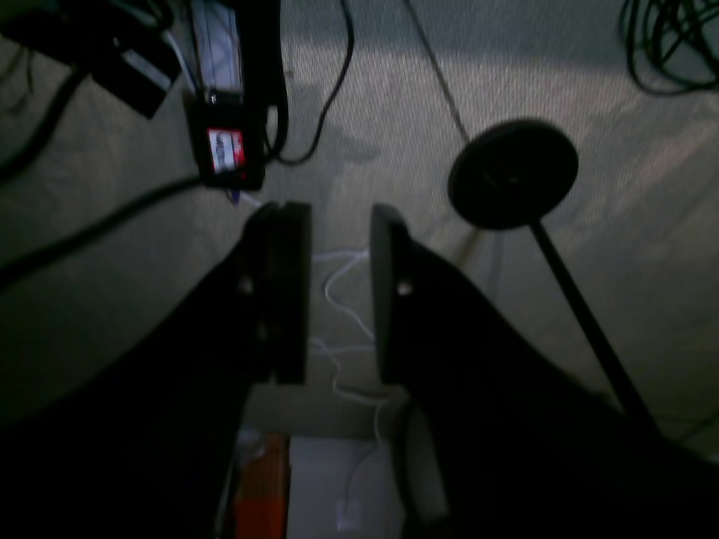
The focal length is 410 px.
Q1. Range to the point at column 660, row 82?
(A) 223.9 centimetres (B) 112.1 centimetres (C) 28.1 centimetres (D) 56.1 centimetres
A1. D

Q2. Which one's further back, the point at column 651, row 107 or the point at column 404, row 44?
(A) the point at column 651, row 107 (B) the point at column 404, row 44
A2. A

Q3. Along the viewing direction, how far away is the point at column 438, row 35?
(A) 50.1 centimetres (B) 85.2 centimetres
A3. A

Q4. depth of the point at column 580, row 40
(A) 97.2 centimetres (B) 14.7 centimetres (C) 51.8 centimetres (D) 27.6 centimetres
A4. C

